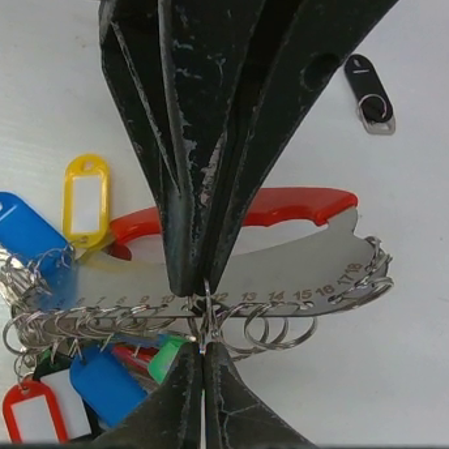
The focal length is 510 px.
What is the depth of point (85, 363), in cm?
21.9
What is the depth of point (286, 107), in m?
0.113
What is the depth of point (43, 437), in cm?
21.7
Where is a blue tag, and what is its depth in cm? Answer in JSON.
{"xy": [99, 377], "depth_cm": 22.0}
